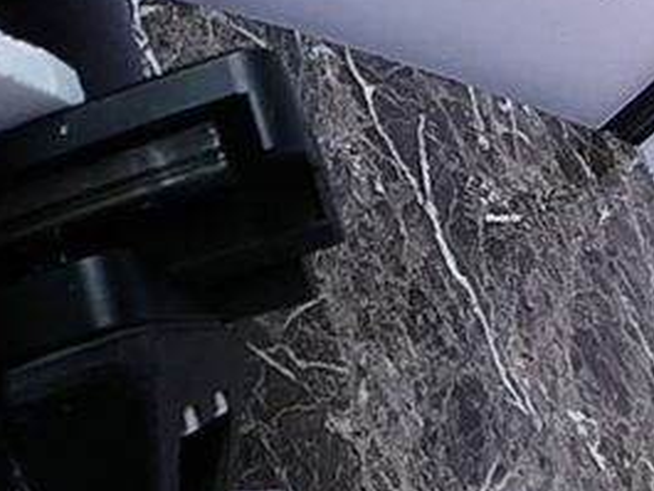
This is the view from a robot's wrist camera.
* **pixel (558, 33)-pixel (151, 43) closer to camera:** Pixel (151, 43)
* **true distance pixel (361, 3) to pixel (583, 65):** 0.241 m
* **closest between pixel (583, 65) and pixel (319, 408):** Pixel (319, 408)
